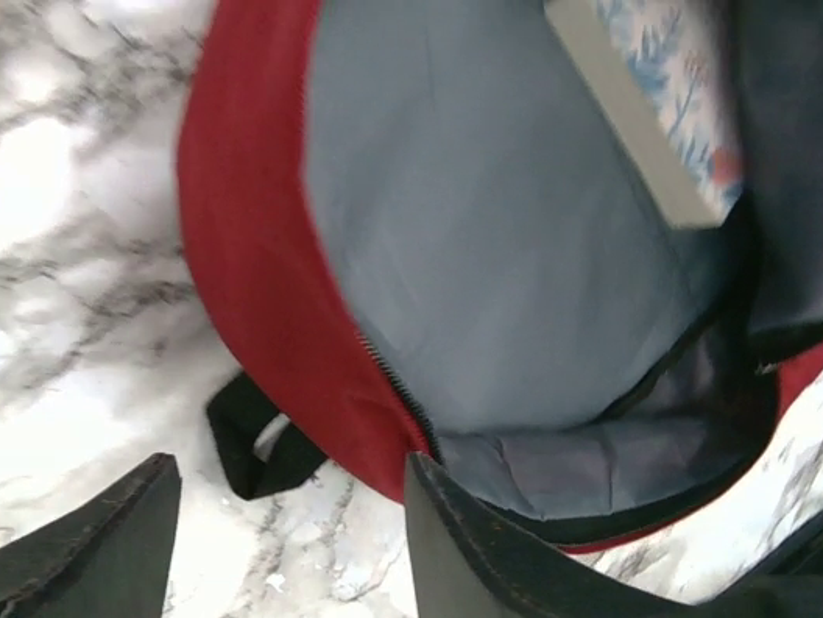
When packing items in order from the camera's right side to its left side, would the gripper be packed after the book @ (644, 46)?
Yes.
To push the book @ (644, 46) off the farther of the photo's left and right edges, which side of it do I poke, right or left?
Right.
